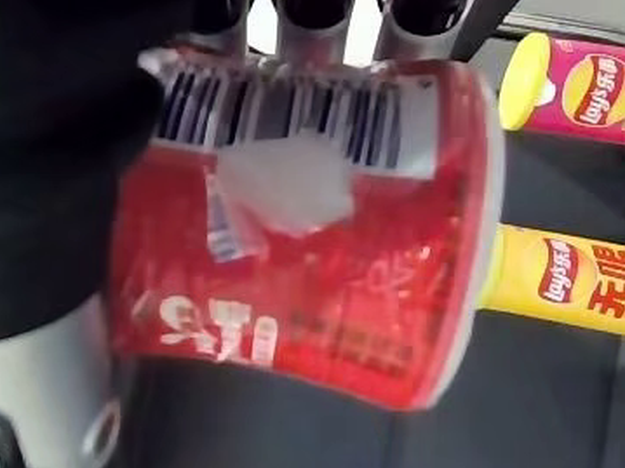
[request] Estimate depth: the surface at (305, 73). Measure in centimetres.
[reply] 10.1 centimetres
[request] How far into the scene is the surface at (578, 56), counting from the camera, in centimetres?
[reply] 39.1 centimetres
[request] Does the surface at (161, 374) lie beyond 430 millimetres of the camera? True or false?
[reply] True
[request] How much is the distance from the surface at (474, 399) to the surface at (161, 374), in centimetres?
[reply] 32.1 centimetres
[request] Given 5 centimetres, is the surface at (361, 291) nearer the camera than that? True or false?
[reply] False
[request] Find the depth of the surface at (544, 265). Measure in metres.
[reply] 0.402 metres
